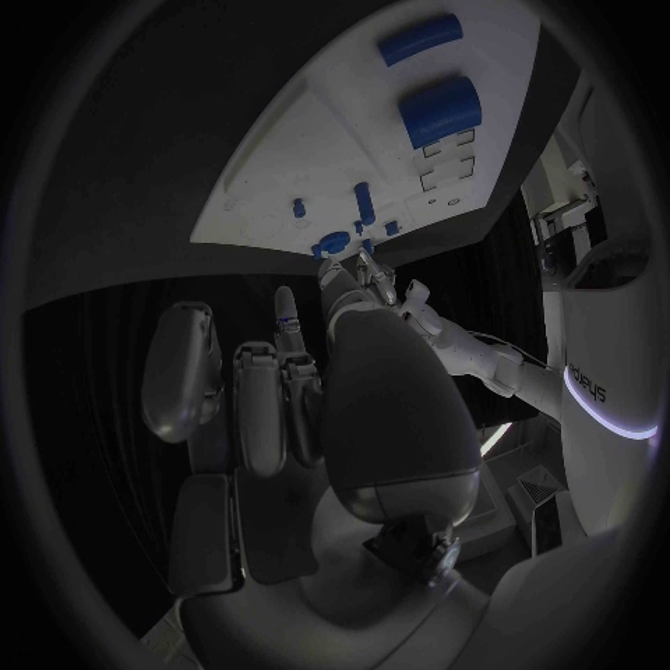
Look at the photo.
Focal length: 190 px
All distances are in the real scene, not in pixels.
Based on this photo, what's the distance between the spot at pixel <205, 236> and the spot at pixel <327, 198>? Roughly is fine. ~164 mm
What's the range from the camera to the spot at pixel <475, 304>? Roughly is fine. ~1300 mm
How far from the camera would you say the spot at pixel <405, 141> is? Roughly is fine. ~141 mm
Hey, which is nearer the camera, the spot at pixel <480, 277> or the spot at pixel <205, 236>? The spot at pixel <205, 236>
Tell me the distance from the camera to the spot at pixel <327, 198>. Roughly is fine. ~195 mm
i need the depth for the spot at pixel <441, 182>
Roughly is fine. ~180 mm
